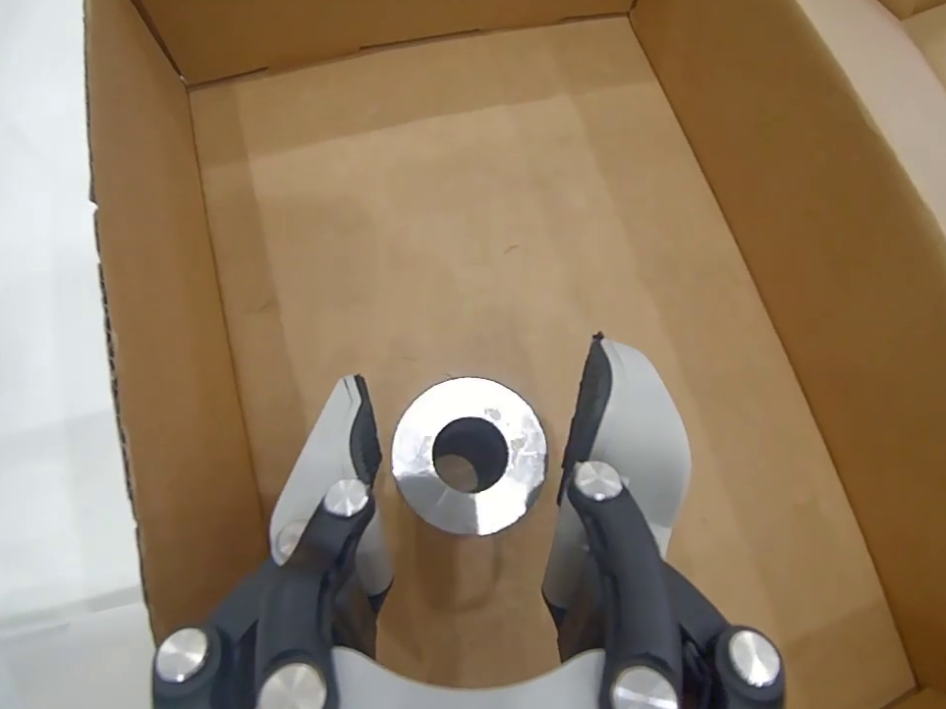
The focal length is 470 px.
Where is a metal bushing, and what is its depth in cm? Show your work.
Position in the image: (469, 445)
Edge pixels: (469, 377), (469, 535)
Apparent size = 535 − 377 = 158 px
Actual size ≈ 3.7 cm
Depth = focal length × actual size ÷ apparent size = 470 × 3.7 ÷ 158 = 11.0 cm
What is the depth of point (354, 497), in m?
0.09
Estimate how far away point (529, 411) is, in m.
0.12
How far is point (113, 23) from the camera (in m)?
0.13
